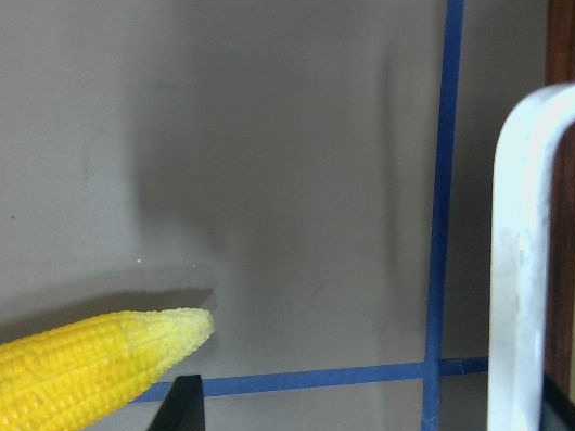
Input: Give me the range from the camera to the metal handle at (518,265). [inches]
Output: 5.1 in from the camera.
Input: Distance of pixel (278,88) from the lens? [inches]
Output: 9.9 in, roughly.
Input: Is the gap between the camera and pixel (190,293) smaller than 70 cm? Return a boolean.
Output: true
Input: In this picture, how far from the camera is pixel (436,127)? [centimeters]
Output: 26.9 cm or so.
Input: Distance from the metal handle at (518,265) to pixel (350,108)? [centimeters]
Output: Best guess: 15.1 cm.
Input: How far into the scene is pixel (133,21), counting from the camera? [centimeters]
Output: 23.6 cm or so.
